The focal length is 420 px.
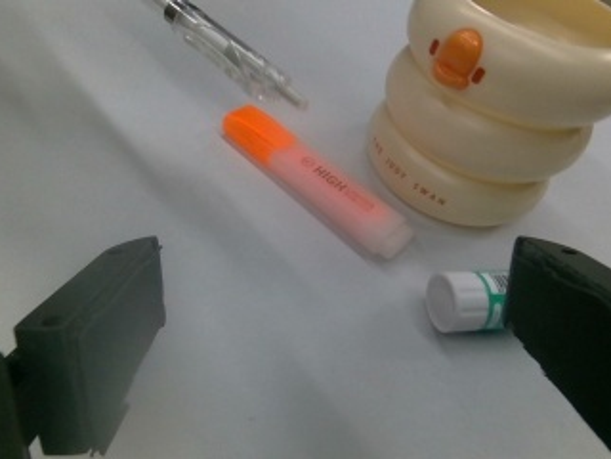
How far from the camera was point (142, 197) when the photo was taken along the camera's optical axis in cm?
19.8

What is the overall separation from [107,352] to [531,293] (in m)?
0.08

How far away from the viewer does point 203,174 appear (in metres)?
0.21

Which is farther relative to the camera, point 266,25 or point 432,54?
point 266,25

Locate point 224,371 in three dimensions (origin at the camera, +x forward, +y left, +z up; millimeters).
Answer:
(154, 30, -53)

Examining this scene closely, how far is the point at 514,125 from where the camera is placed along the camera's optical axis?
0.17 meters

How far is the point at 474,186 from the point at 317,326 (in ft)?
0.33

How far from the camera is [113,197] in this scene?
0.641 feet

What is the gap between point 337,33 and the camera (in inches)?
13.41

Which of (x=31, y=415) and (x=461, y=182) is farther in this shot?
(x=461, y=182)

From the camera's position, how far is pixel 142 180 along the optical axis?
20.5 centimetres

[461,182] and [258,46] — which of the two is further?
[258,46]

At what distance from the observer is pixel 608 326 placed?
0.07 meters

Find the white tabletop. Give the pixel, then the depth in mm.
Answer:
(35, 144), 208 mm

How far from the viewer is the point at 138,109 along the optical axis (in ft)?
0.78

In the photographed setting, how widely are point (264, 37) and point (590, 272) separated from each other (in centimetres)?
29.6

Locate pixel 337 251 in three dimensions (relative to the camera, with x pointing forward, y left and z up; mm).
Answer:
(199, -15, -10)

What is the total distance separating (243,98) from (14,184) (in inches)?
5.37
